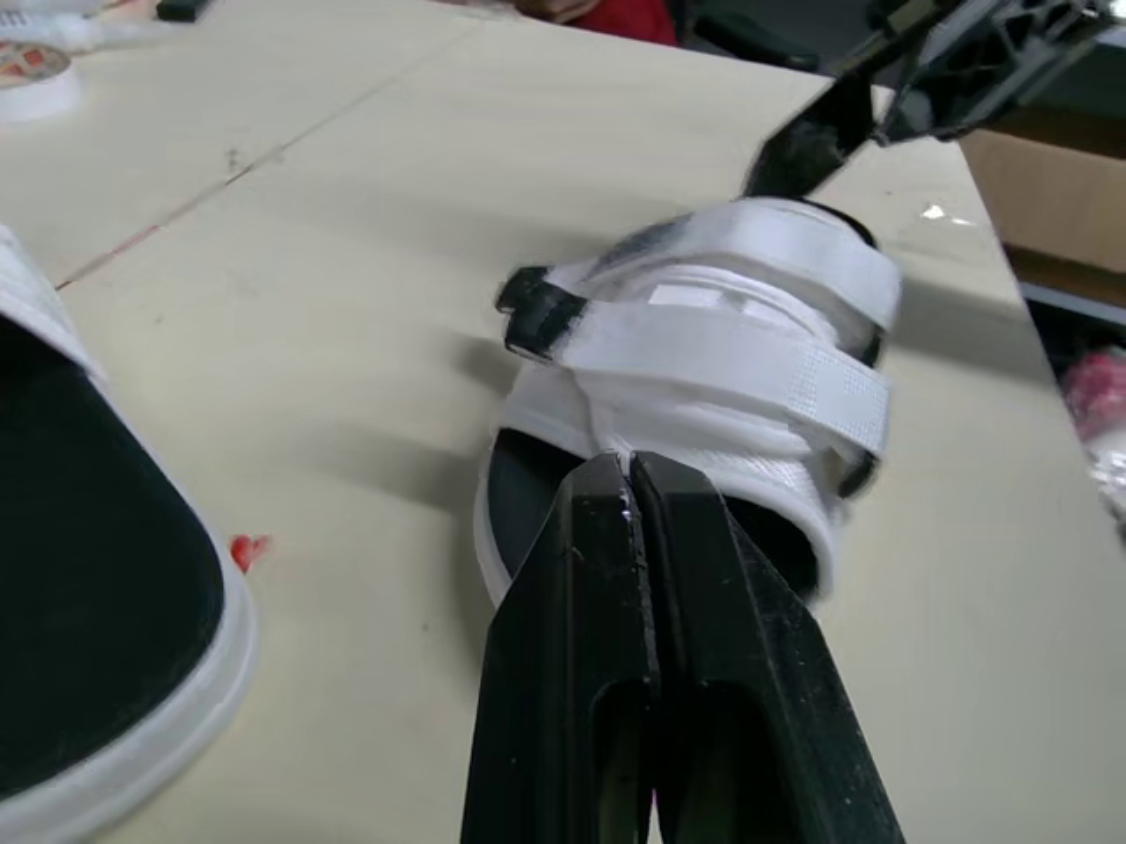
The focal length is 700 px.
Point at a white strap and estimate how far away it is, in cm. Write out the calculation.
Location: (736, 361)
Opposite edges: (579, 321), (887, 406)
Span in pixels = sqrt((887 - 579)^2 + (406 - 321)^2) = 320 px
Real span ≈ 8.1 cm
Depth = focal length * real span / span in pixels = 700 * 8.1 / 320 = 17.7 cm
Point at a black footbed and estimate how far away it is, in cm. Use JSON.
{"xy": [111, 579], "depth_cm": 14.6}
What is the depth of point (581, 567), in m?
0.067
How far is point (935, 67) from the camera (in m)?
0.230
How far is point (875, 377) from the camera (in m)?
0.175
